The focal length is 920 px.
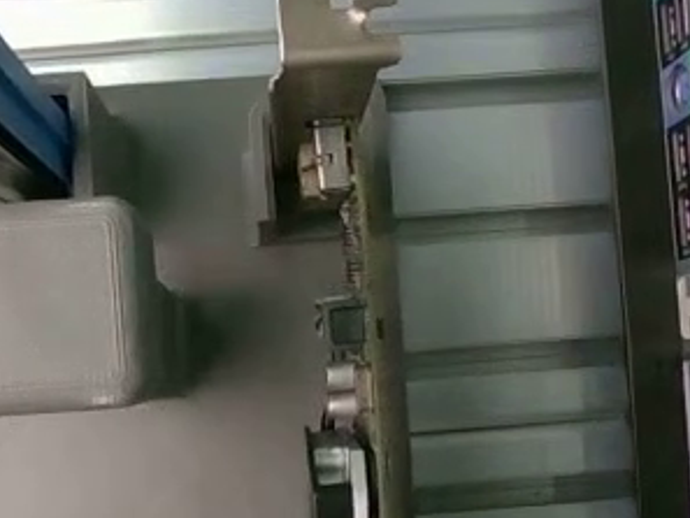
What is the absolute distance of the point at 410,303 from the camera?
272 mm

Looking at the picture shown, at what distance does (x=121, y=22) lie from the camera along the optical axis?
0.28 meters

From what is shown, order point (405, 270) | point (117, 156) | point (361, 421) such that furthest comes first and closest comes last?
point (405, 270), point (117, 156), point (361, 421)

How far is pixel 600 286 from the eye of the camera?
27.3cm

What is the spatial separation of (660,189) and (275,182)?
108mm

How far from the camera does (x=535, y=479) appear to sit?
26.7 centimetres

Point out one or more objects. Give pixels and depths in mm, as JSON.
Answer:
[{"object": "parts tray", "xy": [140, 500], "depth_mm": 253}, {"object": "silver bracket", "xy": [324, 91], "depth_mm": 165}]

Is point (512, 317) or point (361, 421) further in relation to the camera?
point (512, 317)

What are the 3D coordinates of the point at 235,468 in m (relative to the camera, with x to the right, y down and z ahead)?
(-0.031, 0.060, 0.256)

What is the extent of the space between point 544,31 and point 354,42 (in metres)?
0.15

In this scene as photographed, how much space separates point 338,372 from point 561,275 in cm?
10.5

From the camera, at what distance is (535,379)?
270mm

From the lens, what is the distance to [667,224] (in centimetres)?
26.0

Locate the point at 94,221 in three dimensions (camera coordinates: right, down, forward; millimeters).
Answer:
(-34, -5, 123)

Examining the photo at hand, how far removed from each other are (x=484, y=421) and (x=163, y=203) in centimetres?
11.3

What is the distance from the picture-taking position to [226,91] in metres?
0.27

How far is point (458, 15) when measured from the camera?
0.28 metres

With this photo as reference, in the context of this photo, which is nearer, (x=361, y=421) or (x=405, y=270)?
(x=361, y=421)
